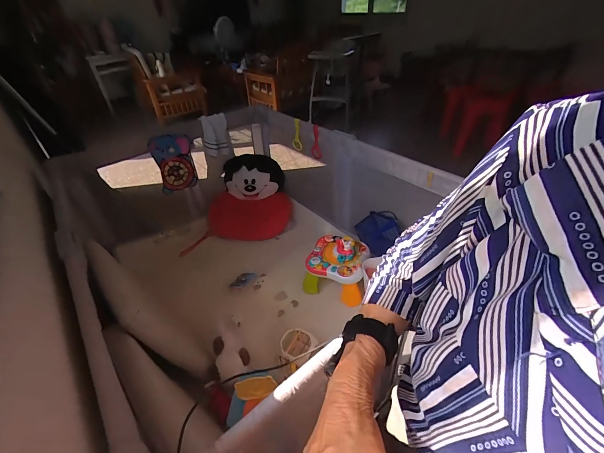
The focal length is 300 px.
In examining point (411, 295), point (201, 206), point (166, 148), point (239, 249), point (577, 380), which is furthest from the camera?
point (201, 206)

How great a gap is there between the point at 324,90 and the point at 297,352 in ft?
5.417

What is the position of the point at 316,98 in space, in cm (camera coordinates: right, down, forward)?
(9.8, -89.3, 208.2)

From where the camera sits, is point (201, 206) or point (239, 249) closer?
point (239, 249)

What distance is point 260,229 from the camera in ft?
6.445

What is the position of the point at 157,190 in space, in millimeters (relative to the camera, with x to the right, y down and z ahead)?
(-987, -250, 2040)

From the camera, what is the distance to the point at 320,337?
1.347 m

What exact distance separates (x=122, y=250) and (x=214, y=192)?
27.31 inches

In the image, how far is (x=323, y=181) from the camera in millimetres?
1920

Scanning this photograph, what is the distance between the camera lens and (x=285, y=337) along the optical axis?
1.212 meters

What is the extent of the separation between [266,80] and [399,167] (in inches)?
58.12

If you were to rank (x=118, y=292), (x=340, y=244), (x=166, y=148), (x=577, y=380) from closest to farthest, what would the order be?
(x=577, y=380), (x=118, y=292), (x=340, y=244), (x=166, y=148)

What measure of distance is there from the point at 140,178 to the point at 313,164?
1391mm

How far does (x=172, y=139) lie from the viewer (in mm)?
1551

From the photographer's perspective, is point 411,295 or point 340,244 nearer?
point 411,295

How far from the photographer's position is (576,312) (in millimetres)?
134

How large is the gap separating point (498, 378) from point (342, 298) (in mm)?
1342

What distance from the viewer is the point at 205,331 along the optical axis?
4.073 ft

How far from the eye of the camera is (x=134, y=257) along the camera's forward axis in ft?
5.540

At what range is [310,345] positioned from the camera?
1219 mm

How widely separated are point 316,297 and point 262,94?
169.1 centimetres

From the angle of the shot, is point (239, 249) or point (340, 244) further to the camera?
point (239, 249)

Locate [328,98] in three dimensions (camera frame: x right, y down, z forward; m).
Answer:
(0.181, -0.880, 2.052)
